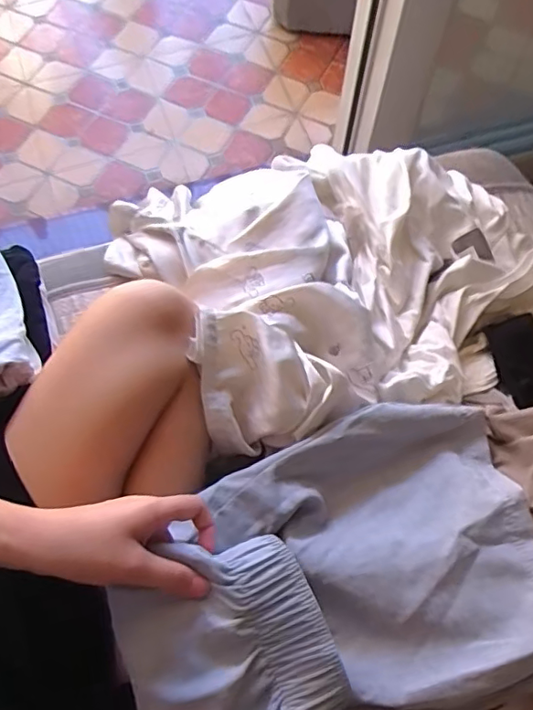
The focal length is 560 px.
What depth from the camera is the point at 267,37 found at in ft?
4.467

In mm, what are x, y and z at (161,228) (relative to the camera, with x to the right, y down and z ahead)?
(-113, -134, 602)

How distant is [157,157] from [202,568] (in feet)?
3.437

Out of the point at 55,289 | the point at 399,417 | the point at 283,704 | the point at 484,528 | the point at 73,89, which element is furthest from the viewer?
the point at 73,89

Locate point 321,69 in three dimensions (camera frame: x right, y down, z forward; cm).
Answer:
(12.5, -65.6, 133.0)

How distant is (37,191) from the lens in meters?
1.179

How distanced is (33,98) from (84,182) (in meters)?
0.284

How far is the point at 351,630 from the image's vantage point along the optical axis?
1.374 feet

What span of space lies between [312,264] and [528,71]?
1.093 meters

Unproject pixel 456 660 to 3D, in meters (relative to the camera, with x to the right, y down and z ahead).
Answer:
(0.137, 0.221, 0.395)

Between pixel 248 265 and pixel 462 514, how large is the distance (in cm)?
29.0

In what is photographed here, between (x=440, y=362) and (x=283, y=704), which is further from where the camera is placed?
(x=440, y=362)

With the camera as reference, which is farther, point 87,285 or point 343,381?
point 87,285

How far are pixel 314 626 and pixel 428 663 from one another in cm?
9.8

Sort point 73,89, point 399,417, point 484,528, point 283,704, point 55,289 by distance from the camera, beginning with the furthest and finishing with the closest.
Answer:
1. point 73,89
2. point 55,289
3. point 399,417
4. point 484,528
5. point 283,704

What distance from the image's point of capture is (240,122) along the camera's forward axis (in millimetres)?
1268

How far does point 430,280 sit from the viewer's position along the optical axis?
576mm

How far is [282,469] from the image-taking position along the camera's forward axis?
444 mm

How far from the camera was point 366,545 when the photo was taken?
42.6 centimetres

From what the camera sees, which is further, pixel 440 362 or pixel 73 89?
pixel 73 89

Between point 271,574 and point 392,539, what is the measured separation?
10.8 centimetres

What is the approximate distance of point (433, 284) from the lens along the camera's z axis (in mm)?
568

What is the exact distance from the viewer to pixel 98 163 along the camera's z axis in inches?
48.14
